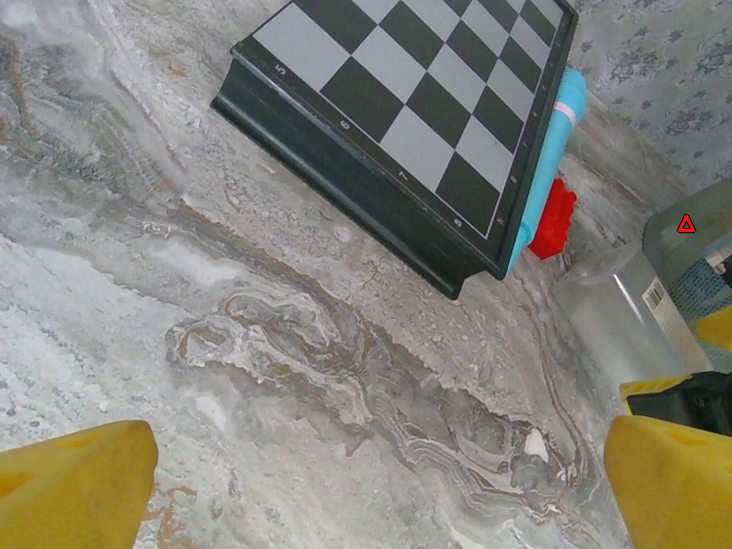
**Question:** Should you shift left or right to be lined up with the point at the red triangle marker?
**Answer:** right

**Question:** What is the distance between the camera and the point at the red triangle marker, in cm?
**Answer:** 41.5 cm

